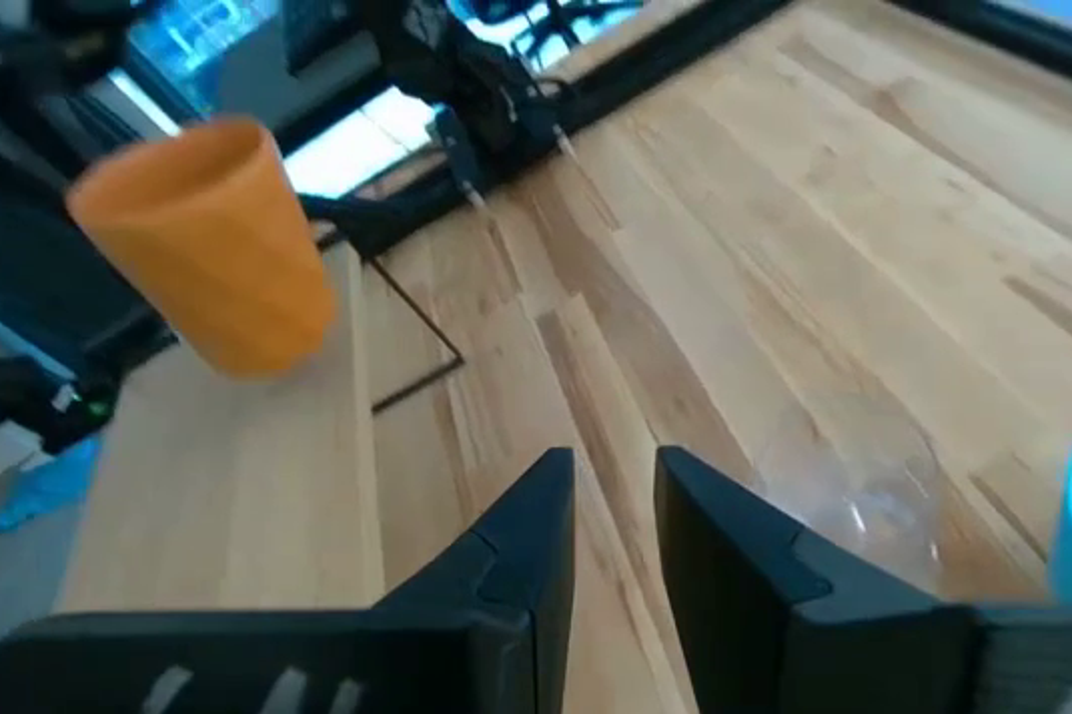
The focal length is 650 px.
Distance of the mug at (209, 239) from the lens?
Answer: 26.8 cm
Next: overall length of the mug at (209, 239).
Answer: 11.6 cm
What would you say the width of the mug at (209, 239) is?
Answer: 7.8 cm
